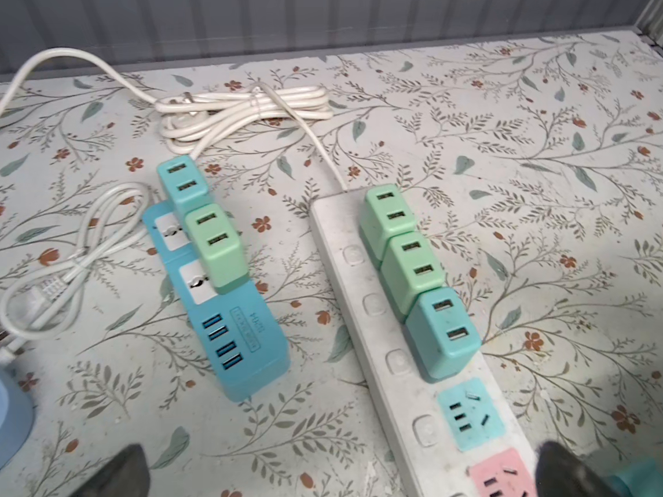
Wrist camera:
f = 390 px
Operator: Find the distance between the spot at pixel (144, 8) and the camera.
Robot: 45.6 cm
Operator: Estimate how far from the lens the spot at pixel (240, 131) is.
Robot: 41.6 cm
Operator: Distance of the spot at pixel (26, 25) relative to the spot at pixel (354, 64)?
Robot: 37.5 cm
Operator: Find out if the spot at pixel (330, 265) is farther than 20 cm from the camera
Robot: Yes
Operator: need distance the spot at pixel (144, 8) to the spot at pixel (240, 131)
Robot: 19.3 cm
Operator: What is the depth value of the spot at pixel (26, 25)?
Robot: 44.4 cm
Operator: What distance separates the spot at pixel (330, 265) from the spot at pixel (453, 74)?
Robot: 33.0 cm
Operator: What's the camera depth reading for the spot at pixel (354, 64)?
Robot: 49.3 cm
